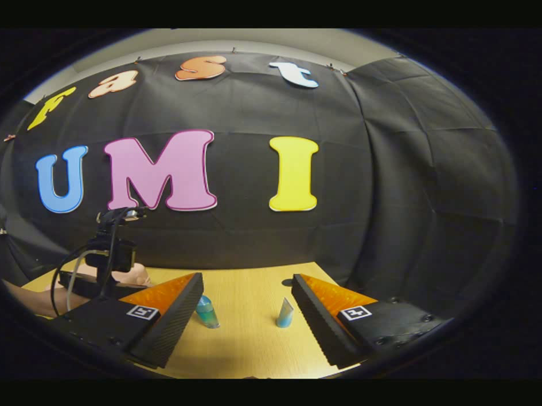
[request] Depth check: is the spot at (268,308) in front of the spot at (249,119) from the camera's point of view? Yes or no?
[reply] yes
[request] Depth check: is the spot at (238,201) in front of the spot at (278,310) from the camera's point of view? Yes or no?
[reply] no
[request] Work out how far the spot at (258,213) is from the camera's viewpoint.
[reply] about 566 mm
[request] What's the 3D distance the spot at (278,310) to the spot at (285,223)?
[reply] about 312 mm
